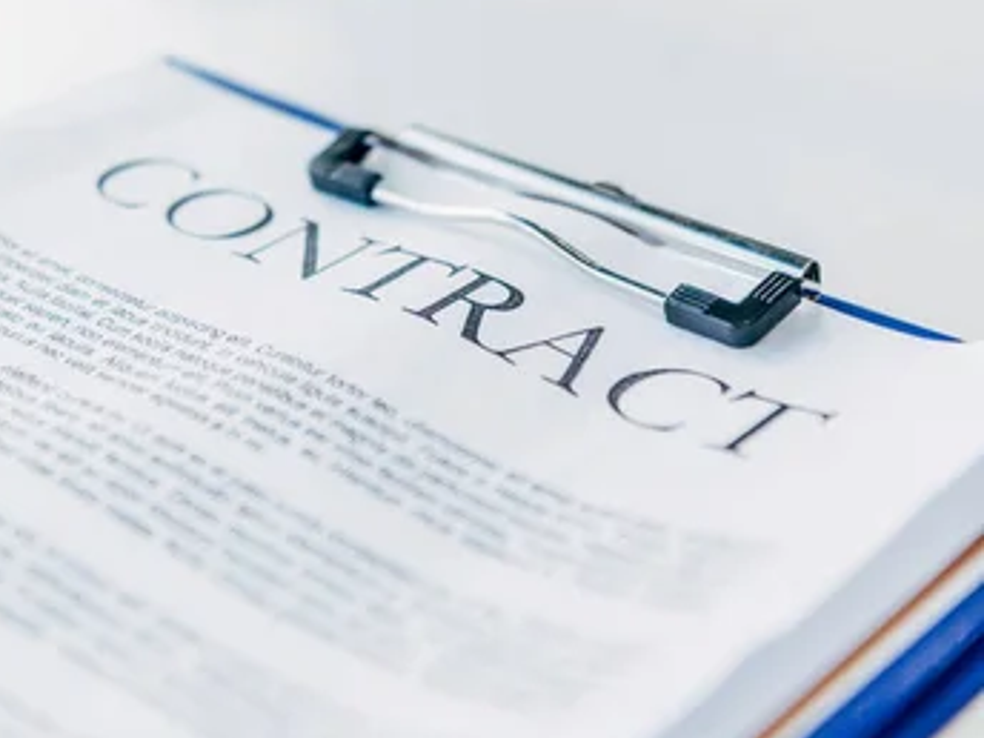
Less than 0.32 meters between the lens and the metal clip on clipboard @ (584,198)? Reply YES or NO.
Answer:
NO
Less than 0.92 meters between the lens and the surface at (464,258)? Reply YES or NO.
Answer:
YES
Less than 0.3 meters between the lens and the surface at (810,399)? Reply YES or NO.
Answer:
NO
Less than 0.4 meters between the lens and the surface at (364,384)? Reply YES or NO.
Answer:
NO
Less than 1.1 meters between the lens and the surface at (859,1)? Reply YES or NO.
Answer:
YES
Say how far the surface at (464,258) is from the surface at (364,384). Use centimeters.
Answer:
It's about 5.3 centimeters.
